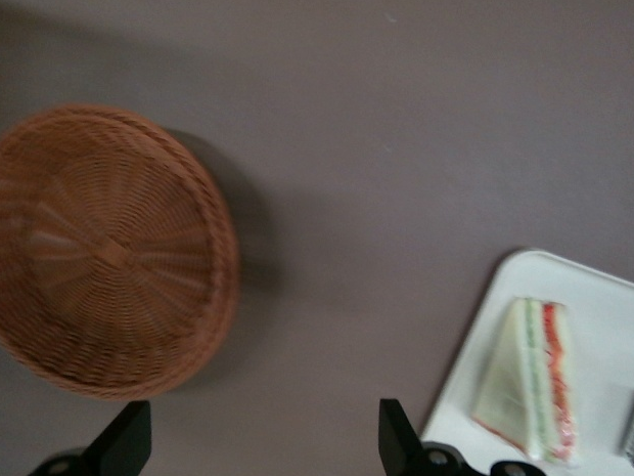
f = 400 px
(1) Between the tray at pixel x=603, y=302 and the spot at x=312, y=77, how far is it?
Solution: 36.6 cm.
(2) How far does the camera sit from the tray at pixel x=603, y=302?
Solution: 38.9 cm.
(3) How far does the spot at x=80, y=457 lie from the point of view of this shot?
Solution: 10.5 cm.
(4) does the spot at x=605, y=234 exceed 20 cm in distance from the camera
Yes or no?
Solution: Yes.
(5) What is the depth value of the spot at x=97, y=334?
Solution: 43.3 cm.
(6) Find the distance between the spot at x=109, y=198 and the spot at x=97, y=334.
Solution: 15.0 cm.
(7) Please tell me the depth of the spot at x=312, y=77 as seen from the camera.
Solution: 39.4 cm.
